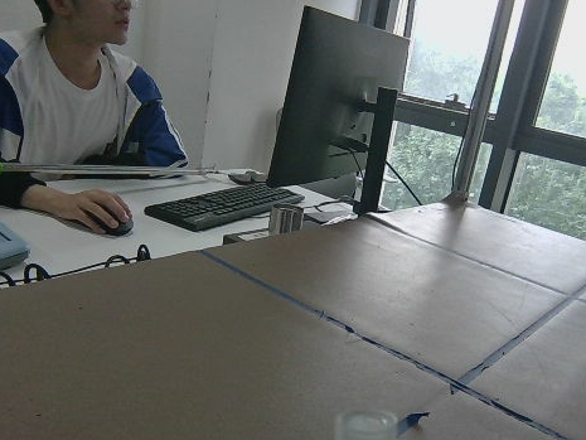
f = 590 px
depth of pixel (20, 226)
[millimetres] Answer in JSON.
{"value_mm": 1073}
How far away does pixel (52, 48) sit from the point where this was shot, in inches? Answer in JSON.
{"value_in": 53.0}
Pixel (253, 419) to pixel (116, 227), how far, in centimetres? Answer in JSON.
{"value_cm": 71.4}
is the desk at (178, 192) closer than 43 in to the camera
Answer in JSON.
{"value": false}
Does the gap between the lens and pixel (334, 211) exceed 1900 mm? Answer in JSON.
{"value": false}
